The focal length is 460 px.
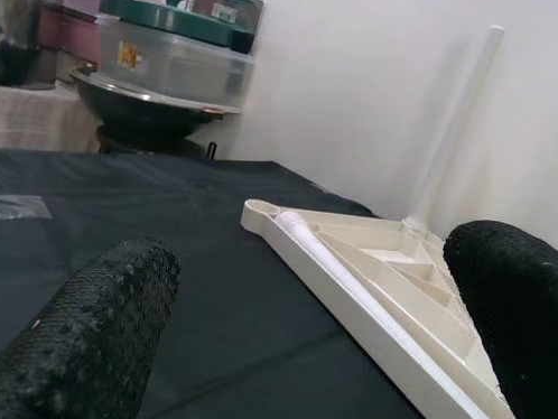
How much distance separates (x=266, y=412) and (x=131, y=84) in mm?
939

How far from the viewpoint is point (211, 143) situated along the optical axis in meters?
1.168

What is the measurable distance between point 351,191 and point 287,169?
7.31 inches

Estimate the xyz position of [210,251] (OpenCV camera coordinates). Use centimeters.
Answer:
(-8.8, 5.3, 57.5)

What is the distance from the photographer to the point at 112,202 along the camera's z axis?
0.636 m

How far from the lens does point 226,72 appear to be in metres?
1.175

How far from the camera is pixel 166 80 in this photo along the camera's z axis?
103.9 cm

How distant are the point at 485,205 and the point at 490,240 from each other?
0.864 m

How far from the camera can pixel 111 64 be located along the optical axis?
1.124 m

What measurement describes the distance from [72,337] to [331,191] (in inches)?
41.53

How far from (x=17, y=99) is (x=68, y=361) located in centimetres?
127.3

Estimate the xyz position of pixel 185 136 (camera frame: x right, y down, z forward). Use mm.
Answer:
(-250, -196, 1210)

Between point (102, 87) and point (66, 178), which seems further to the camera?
point (102, 87)

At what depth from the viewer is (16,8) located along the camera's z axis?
112.2cm

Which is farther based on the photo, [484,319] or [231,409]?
[231,409]

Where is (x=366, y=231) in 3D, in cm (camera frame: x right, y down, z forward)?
(14.9, 3.7, 77.3)

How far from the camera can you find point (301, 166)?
115.0 centimetres

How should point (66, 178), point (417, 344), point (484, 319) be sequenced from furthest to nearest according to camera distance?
point (66, 178) > point (417, 344) > point (484, 319)

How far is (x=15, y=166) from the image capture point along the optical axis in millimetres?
663

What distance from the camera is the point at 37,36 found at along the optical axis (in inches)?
47.13

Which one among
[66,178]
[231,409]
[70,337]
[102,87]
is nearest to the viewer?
[70,337]

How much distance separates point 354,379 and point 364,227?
1.293ft

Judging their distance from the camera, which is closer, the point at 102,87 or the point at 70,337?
the point at 70,337
